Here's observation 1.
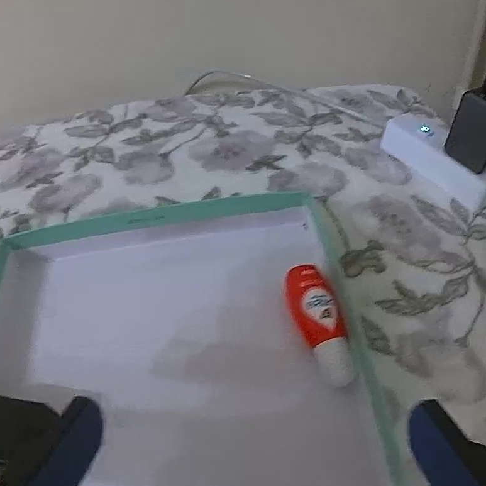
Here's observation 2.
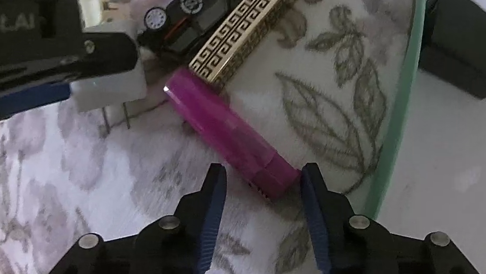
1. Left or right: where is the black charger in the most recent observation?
Right.
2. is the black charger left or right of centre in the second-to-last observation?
Right.
